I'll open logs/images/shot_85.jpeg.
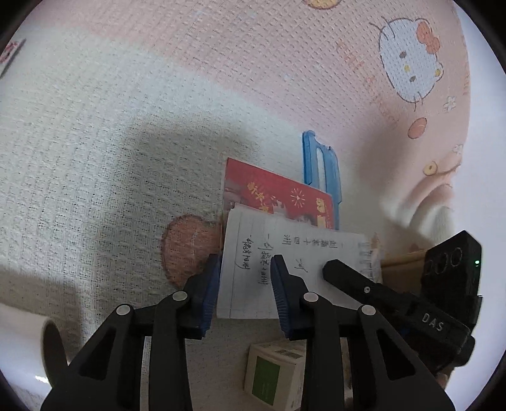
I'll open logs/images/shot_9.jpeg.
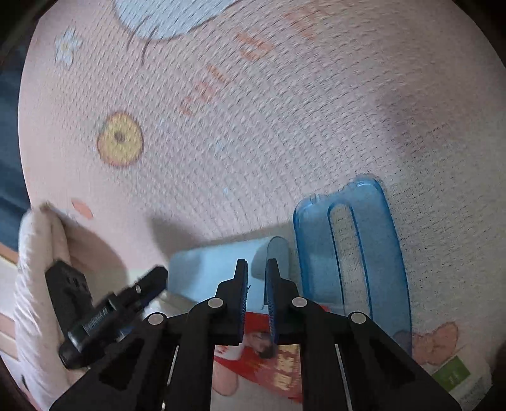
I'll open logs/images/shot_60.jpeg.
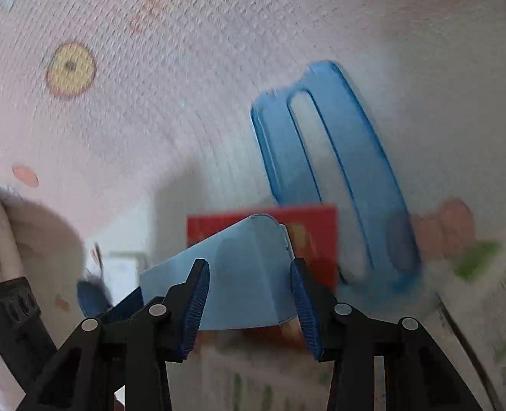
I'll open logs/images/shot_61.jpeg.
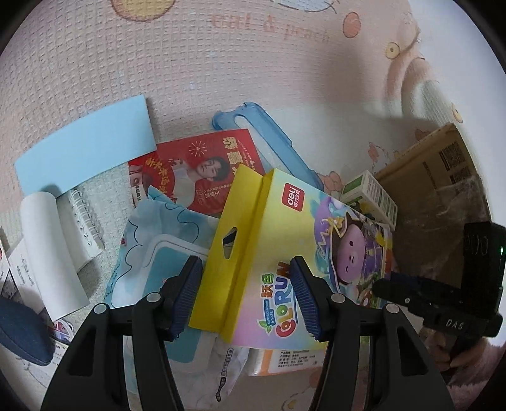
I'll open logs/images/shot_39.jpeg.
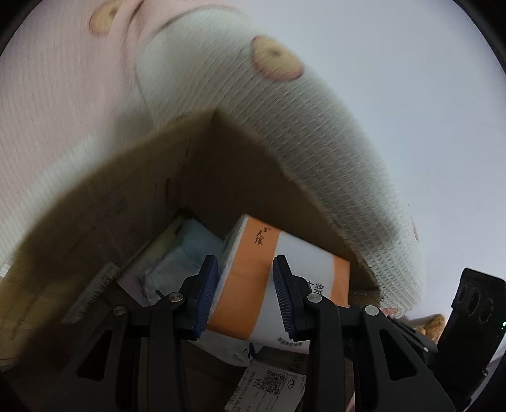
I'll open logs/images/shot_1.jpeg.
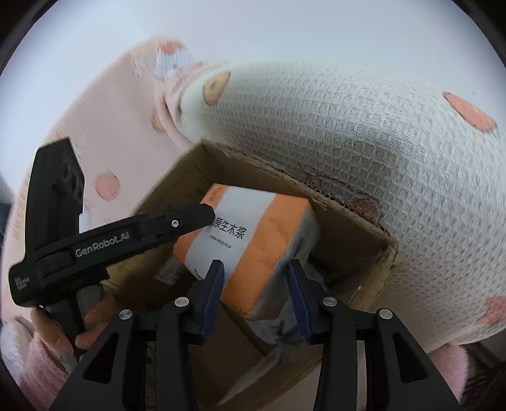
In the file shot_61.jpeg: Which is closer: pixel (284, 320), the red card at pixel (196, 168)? Pixel (284, 320).
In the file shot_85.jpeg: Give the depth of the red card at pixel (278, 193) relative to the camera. 162 millimetres.
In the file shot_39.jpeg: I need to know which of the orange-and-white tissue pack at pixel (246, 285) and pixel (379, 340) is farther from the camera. The orange-and-white tissue pack at pixel (246, 285).
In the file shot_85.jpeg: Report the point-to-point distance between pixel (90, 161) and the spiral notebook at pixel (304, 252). 165 millimetres.
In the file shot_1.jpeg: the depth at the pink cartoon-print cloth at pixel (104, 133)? 398 millimetres.
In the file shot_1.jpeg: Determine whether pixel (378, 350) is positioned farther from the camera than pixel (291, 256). No.
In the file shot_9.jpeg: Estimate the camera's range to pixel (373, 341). 51 millimetres.
